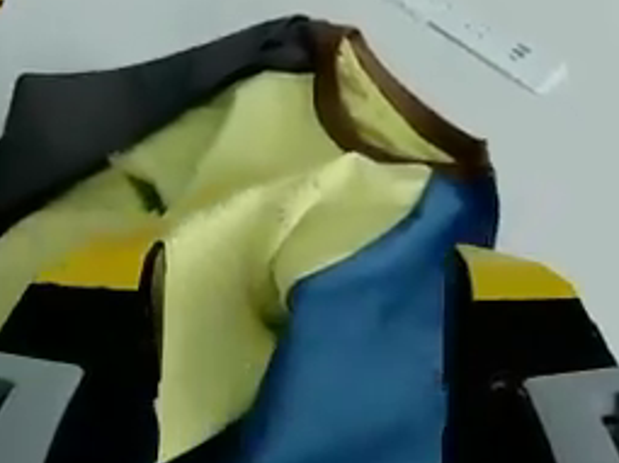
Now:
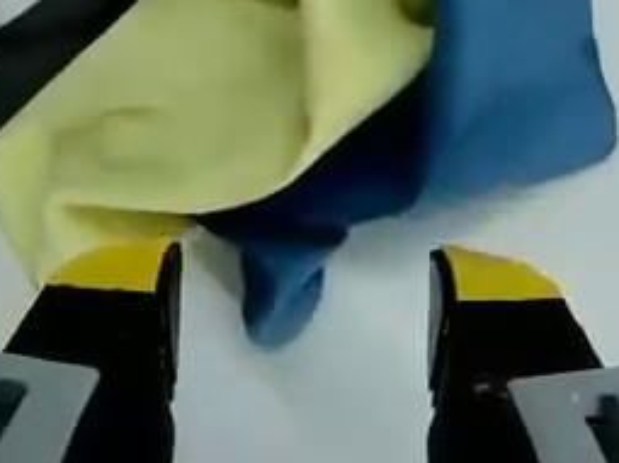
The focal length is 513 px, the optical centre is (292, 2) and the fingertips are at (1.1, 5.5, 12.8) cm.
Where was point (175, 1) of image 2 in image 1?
[45, 240]
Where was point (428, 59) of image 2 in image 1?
[247, 413]
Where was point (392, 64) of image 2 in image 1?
[211, 411]
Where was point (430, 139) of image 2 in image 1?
out of view
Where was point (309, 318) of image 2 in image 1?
out of view
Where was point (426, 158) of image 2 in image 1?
out of view
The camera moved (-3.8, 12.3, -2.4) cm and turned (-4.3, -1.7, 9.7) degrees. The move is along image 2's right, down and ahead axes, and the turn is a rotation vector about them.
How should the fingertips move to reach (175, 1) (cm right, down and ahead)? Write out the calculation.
In image 1: (45, 240)
Lens distortion: too large to triangulate
Depth ≈ 24.8 cm
Right of the camera = (x − centre x) × depth / focal length = (175 − 292) × 24.8 / 513 = -5.7 cm
Down from the camera = (y − centre y) × depth / focal length = (1 − 2) × 24.8 / 513 = 0.0 cm
Offset = (right, down, depth) − fingertips = (-5.7, 0.0, 24.8) − (1.1, 5.5, 12.8) = (-6.8, -5.5, 12.0) cm
Is that point where the fingertips would close? no
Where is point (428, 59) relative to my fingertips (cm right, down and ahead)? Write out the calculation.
In image 1: (247, 413)
Lens distortion: too large to triangulate
Depth ≈ 19.0 cm
Right of the camera ≈ 5.2 cm
Down from the camera ≈ 2.2 cm
Offset = (right, down, depth) − fingertips = (5.2, 2.2, 19.0) − (1.1, 5.5, 12.8) = (4.1, -3.3, 6.2) cm
Is that point where the fingertips would close? no
